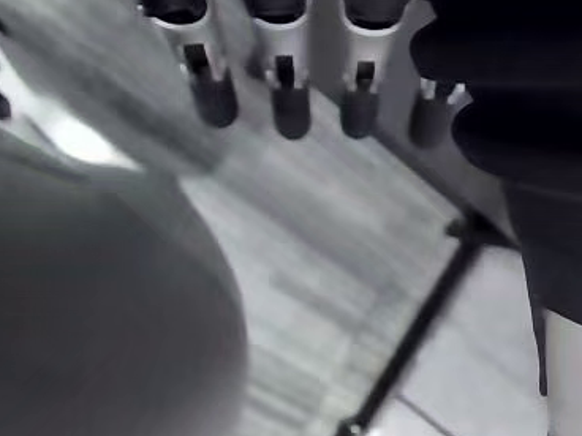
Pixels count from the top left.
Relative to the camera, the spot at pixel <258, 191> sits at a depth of 26.1 inches.
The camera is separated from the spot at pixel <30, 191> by 5.7 inches.
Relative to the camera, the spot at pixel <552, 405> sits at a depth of 3.0 inches.
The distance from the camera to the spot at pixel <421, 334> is 29.2 inches.
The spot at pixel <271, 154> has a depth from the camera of 26.2 inches.
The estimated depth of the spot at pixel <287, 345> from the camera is 27.0 inches.
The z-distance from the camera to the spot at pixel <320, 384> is 27.8 inches.
